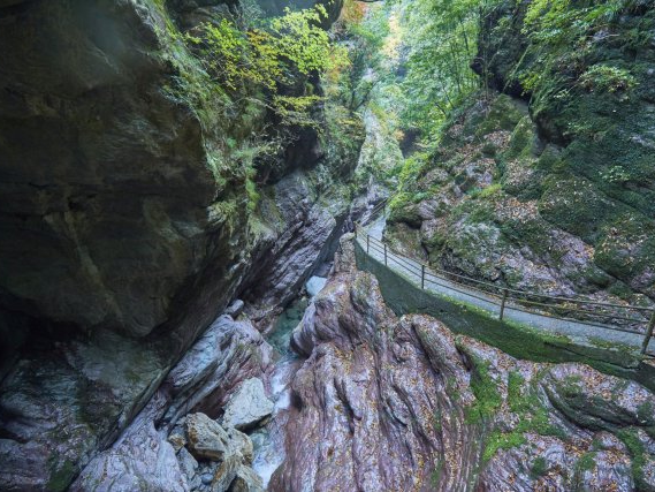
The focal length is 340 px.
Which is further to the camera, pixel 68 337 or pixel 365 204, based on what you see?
pixel 365 204

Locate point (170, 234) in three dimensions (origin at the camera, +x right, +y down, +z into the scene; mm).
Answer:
(-3708, -271, 7855)

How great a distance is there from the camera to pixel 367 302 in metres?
12.4

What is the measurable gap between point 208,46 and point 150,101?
3909 millimetres

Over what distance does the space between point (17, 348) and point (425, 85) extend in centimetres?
2052

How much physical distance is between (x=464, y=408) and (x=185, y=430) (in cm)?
782

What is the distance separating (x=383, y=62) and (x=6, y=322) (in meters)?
23.1

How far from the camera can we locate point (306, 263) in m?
19.5

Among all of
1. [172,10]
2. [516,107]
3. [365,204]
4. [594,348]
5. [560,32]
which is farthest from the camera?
[365,204]

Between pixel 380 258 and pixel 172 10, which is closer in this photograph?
pixel 172 10

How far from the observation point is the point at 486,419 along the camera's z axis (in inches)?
283

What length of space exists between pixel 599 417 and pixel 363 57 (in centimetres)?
2168

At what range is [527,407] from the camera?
22.5 feet

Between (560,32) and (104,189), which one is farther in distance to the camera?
(560,32)

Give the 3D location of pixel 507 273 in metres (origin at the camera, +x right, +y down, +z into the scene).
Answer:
(5.09, 0.79, 9.80)

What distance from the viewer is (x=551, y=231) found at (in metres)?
9.63

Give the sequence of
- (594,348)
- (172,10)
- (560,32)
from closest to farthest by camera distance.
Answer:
(594,348) < (172,10) < (560,32)

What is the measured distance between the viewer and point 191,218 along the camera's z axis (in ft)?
25.9

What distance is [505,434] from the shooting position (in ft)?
22.1

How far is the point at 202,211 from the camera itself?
7853mm

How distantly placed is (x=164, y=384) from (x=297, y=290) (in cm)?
1051

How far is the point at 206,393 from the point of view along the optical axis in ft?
38.1

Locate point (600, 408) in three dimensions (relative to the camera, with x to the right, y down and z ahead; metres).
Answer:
(4.80, 2.87, 6.13)
